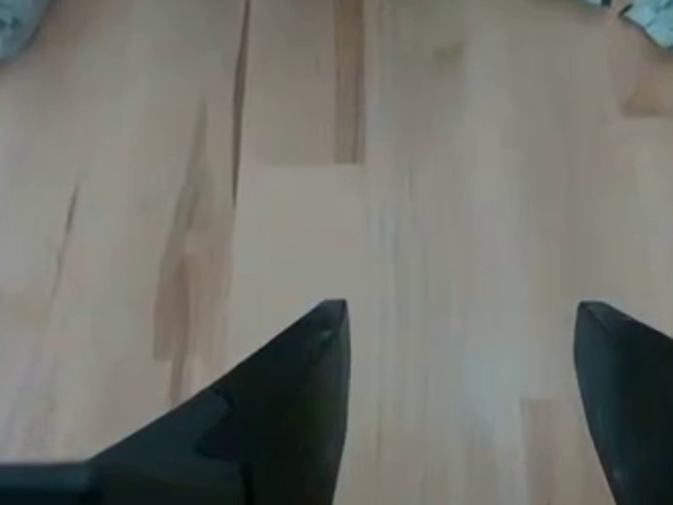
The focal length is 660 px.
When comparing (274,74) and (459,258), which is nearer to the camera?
(459,258)

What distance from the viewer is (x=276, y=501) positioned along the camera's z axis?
6.8cm

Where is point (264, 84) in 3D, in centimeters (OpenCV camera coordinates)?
(-2.5, -6.1, 23.7)

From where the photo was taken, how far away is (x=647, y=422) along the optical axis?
7.8cm

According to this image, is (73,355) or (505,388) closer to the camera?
(505,388)

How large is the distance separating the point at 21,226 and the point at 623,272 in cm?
19.7

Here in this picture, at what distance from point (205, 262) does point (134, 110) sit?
0.066 metres

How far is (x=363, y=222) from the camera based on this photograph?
0.214 meters

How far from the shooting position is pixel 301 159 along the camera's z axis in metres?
0.225

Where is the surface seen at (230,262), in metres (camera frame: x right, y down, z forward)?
(-0.033, 0.003, 0.216)

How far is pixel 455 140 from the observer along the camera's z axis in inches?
8.64

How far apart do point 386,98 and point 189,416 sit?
17.7cm

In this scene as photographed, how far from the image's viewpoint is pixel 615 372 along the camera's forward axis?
0.087 m

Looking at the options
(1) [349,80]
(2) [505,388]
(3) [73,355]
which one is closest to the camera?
(2) [505,388]

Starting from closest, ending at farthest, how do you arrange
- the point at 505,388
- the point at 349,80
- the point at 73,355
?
the point at 505,388, the point at 73,355, the point at 349,80

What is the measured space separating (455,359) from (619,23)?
0.451ft

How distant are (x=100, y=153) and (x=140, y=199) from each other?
0.025 metres

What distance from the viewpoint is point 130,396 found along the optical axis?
0.206m

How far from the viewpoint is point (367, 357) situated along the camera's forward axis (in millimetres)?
199

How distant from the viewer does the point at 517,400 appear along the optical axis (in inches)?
7.44

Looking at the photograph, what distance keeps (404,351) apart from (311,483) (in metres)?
0.119

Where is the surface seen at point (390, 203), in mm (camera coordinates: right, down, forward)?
(18, -16, 215)
